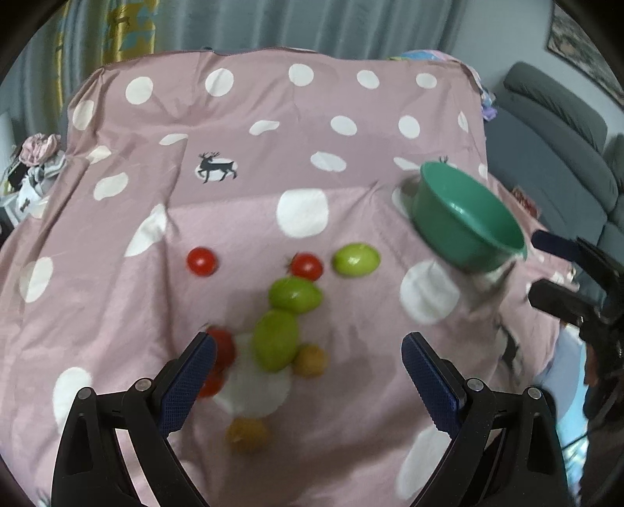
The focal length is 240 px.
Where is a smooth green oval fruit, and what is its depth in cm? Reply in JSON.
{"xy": [295, 295], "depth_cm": 19.2}
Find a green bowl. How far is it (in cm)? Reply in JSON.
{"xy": [462, 220], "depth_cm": 23.3}
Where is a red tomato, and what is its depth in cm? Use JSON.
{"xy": [202, 261], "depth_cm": 20.6}
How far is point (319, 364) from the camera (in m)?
0.165
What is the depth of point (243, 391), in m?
0.160
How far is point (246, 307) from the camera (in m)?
0.206
